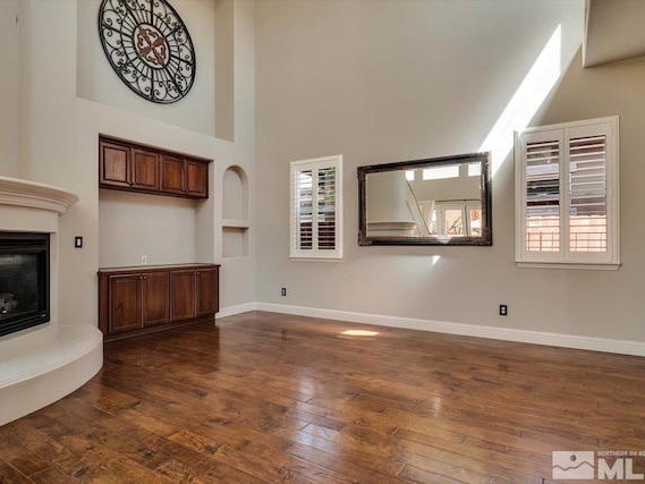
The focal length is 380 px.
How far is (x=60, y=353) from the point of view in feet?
9.23

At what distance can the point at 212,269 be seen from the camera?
17.1 ft

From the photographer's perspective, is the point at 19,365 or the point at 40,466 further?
the point at 19,365

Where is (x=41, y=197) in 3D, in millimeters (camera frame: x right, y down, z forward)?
(-2288, -360, 2990)

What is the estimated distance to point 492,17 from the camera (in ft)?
14.3

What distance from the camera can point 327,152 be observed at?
5460 millimetres

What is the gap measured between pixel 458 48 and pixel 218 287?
4.31 m

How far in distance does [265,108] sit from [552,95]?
3899 mm

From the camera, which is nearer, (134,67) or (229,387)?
(229,387)

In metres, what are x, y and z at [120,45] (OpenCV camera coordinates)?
(-2.56, -2.49, 4.70)

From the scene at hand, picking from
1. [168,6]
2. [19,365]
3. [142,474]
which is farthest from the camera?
[168,6]

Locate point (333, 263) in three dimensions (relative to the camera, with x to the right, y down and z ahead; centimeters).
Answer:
(16, 31, 542)

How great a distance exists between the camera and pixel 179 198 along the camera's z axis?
5361mm

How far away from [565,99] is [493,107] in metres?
0.67

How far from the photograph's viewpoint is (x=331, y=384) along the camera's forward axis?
292cm

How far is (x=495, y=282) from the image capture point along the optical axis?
4.35 m

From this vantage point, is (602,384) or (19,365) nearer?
(19,365)

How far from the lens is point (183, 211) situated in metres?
5.42

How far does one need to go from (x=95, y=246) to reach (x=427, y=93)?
4.25 m

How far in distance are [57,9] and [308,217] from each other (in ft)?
12.1

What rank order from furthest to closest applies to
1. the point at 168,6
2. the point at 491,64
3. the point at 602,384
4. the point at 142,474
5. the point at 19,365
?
the point at 168,6 > the point at 491,64 > the point at 602,384 > the point at 19,365 > the point at 142,474

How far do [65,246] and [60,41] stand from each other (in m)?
2.05

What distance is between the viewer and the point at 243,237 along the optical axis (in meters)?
6.12
